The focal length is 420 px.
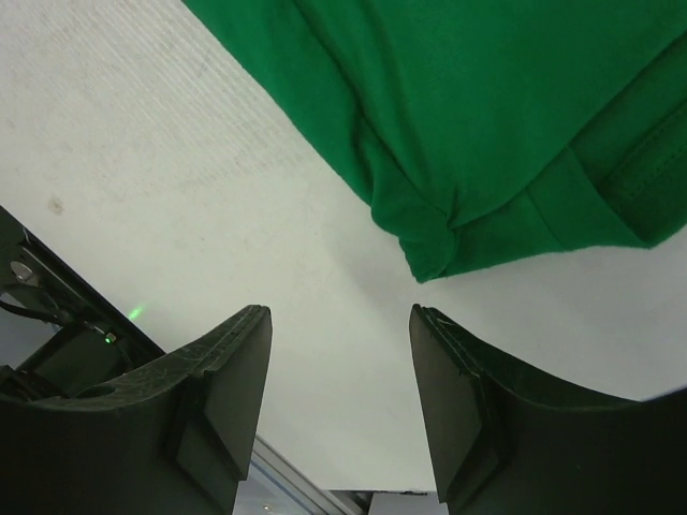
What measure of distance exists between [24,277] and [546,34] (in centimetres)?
40.5

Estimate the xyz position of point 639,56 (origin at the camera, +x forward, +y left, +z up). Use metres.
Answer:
(0.105, -0.075, 0.050)

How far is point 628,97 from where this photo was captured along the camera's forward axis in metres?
0.115

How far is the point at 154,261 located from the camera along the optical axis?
0.885 ft

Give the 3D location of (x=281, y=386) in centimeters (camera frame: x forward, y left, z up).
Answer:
(30.4, 4.3, -9.4)

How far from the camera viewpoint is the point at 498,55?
119mm

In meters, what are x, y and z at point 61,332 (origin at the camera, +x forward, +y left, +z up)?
(0.320, 0.214, -0.058)

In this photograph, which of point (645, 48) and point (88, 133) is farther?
point (88, 133)

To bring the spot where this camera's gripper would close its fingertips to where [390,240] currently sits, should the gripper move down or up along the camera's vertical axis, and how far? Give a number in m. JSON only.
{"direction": "up", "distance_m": 0.025}

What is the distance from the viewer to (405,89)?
137mm

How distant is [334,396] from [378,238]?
14.2 centimetres

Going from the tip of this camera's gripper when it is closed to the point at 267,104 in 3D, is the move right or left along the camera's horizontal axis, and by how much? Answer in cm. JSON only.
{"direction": "left", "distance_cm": 2.6}

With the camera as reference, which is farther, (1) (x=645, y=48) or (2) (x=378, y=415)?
(2) (x=378, y=415)

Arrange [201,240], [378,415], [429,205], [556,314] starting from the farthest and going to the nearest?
[378,415] → [201,240] → [556,314] → [429,205]

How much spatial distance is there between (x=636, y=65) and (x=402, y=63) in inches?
2.48

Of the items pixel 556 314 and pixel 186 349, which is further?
pixel 556 314

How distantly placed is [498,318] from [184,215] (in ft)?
0.553

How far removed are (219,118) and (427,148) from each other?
0.092m

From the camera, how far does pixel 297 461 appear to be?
382 millimetres

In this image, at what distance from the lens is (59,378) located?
302 mm

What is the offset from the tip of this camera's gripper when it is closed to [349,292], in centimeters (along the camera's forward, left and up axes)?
(6.6, -0.7, 0.0)

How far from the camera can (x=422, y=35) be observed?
0.125 meters

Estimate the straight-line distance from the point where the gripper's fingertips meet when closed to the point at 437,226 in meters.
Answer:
0.047

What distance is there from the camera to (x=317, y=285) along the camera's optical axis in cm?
22.2

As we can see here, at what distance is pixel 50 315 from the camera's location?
38.1cm

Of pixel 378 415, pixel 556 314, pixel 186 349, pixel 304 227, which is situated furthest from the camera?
pixel 378 415

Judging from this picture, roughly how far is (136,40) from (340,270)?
13.3cm
